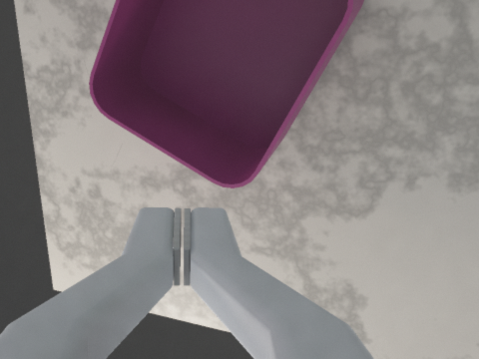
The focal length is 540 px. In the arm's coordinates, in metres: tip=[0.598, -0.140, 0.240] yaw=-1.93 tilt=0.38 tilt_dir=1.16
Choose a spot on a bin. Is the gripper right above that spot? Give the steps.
Bin: at (215, 76)
Going straight down, the gripper lands at: (320, 63)
Error right in the image: about -0.081 m
Error up in the image: about -0.028 m
Image right, in the arm's axes = (cos(yaw), sin(yaw)) = (cos(-1.93), sin(-1.93)) = (-0.352, -0.936)
Image up, in the arm's axes = (-sin(yaw), cos(yaw)) = (0.936, -0.352)
Move = error right * image right + error up * image up = -0.081 * (-0.352, -0.936) + (-0.028) * (0.936, -0.352) = (0.002, 0.086) m
Goal = tip + move = (0.598, -0.140) + (0.002, 0.086) = (0.600, -0.054) m
Length of the move = sqrt(0.002^2 + 0.086^2) = 0.086 m
Lined up (within 0.02 m)? 0.086 >= 0.02, so no
